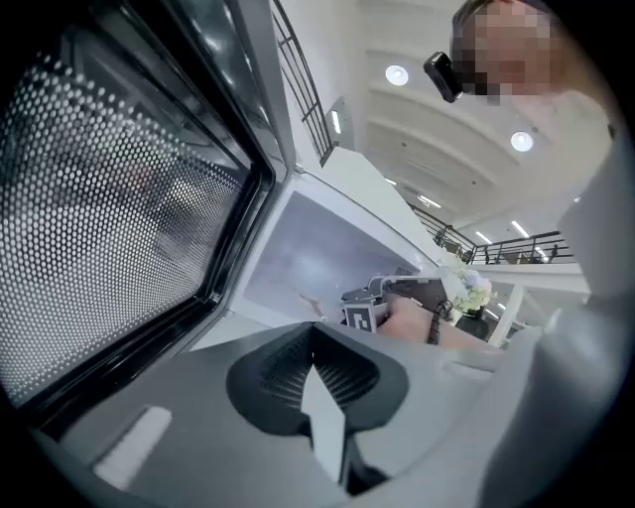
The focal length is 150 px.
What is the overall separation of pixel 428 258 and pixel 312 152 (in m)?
3.593

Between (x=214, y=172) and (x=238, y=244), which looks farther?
(x=238, y=244)

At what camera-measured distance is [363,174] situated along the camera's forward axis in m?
3.317

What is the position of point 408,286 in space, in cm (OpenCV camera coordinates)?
(12.8, 4.5, 18.2)

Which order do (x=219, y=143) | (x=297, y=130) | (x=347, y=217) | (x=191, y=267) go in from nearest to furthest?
1. (x=219, y=143)
2. (x=191, y=267)
3. (x=347, y=217)
4. (x=297, y=130)

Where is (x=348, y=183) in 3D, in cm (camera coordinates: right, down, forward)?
(82.4, -165.7, 332.6)

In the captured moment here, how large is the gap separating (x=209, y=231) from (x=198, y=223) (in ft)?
0.064

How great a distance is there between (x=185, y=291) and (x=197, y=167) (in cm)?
11.4

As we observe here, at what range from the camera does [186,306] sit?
0.389 feet

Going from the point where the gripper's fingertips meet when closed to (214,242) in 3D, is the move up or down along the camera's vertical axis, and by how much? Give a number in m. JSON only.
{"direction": "up", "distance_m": 0.063}

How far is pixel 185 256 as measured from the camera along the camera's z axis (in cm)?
9.7

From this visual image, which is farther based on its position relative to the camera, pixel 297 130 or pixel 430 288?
pixel 297 130

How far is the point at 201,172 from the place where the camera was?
7.0 cm

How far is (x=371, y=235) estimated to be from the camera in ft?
0.741

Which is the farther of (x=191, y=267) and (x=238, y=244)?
(x=238, y=244)

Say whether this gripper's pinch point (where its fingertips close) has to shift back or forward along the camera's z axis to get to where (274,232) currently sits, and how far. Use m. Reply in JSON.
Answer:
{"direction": "forward", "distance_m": 0.105}

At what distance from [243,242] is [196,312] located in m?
0.089

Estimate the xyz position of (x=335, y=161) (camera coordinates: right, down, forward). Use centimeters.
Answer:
(56.8, -238.1, 352.6)

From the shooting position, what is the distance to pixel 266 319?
0.233 meters

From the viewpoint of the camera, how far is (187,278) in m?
0.111

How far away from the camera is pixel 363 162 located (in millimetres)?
3392

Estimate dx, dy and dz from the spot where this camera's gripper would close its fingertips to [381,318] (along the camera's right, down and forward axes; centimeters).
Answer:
(7.4, 2.7, 5.6)

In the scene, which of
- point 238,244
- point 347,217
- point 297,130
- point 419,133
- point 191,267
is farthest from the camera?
point 419,133

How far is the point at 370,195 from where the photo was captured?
318.8cm

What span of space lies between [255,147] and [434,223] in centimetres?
605.4

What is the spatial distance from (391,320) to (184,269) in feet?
0.706

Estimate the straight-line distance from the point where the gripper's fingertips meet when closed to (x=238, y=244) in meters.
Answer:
0.115
